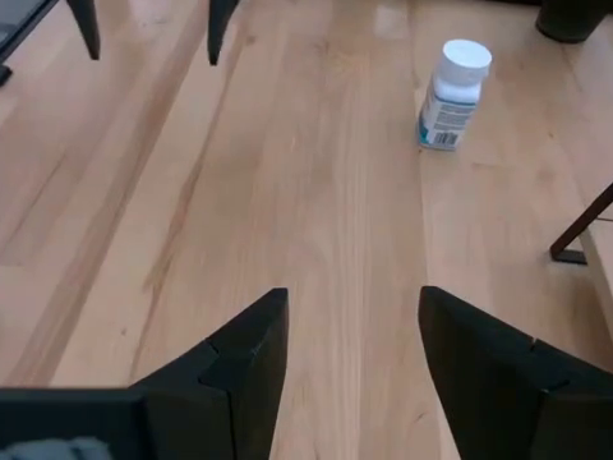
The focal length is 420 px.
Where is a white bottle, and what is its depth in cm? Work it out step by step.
Location: (455, 88)
Edges: (435, 148), (471, 41)
Apparent span = √((471 - 435)² + (148 - 41)²) = 113 px
True span ≈ 9.0 cm
Distance = focal length · true span / apparent span = 420 · 9.0 / 113 = 33.5 cm
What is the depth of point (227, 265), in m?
0.299
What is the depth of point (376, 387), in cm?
25.7
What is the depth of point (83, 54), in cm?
43.0
